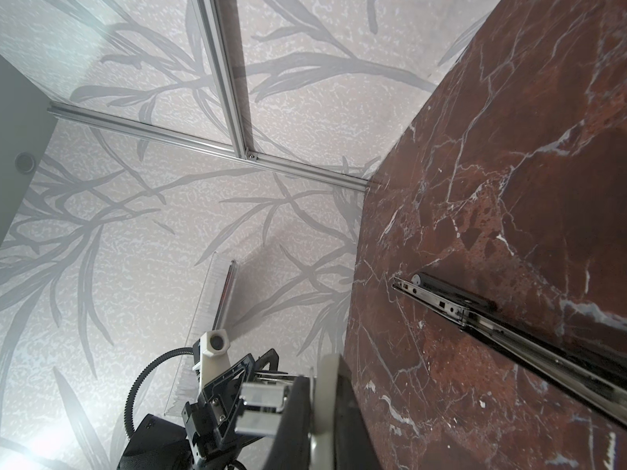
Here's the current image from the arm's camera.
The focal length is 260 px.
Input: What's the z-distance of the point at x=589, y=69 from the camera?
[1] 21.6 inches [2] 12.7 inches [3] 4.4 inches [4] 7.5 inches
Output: 4
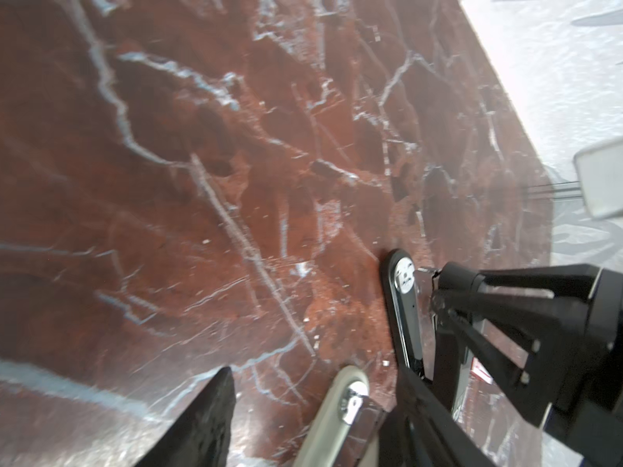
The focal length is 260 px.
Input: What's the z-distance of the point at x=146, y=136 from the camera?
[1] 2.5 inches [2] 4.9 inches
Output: 2
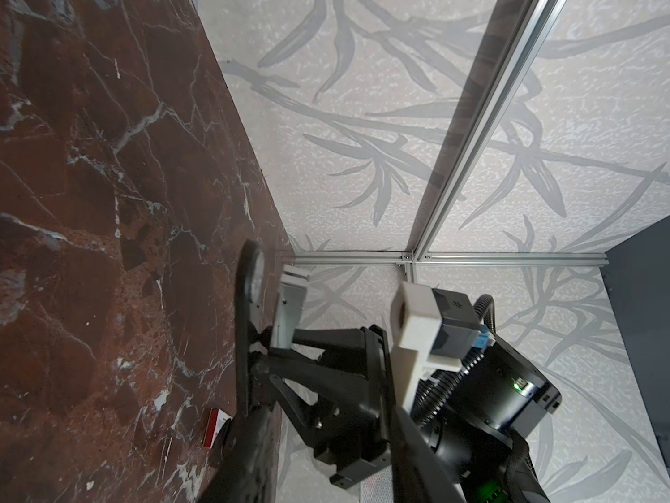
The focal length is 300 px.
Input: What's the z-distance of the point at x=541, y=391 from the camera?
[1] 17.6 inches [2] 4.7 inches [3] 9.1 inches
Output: 3
